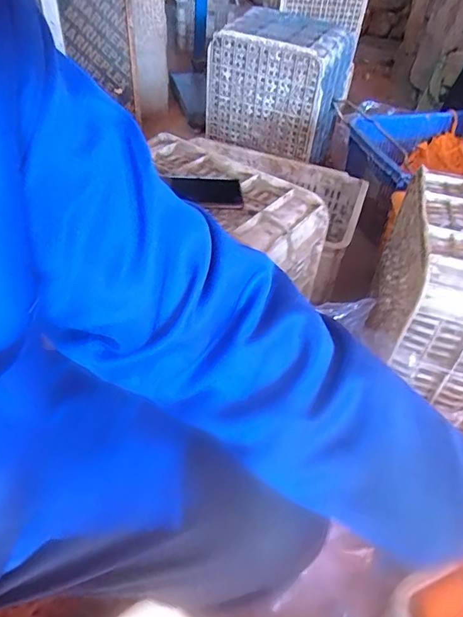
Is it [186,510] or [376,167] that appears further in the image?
[376,167]

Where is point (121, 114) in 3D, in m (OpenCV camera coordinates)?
(-0.064, -0.112, 0.255)

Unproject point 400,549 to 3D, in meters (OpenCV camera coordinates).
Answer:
(0.111, 0.159, 0.295)

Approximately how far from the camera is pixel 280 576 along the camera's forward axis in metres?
0.330

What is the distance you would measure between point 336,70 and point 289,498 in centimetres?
131.0

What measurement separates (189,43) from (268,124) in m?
1.516

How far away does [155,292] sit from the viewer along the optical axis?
0.844ft

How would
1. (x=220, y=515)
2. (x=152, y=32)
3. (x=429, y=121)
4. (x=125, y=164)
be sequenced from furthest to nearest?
(x=152, y=32)
(x=429, y=121)
(x=220, y=515)
(x=125, y=164)

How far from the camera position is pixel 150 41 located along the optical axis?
1.717 metres

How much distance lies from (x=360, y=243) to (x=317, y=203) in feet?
2.653

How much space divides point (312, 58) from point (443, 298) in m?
0.872

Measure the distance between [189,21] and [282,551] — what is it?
8.995 ft

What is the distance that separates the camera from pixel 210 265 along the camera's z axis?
0.275m

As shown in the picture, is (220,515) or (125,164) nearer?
(125,164)

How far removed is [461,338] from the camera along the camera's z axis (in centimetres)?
55.7

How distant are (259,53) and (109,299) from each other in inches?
47.11

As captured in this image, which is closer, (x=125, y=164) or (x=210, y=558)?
(x=125, y=164)

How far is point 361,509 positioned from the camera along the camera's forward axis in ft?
0.975

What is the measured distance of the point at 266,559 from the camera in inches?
12.85

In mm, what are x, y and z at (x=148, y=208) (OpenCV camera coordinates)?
(-46, -56, 248)

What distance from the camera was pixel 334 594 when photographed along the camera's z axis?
1.921 feet

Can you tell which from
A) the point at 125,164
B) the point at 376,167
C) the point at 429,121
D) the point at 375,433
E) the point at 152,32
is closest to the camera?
the point at 125,164

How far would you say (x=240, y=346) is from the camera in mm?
285
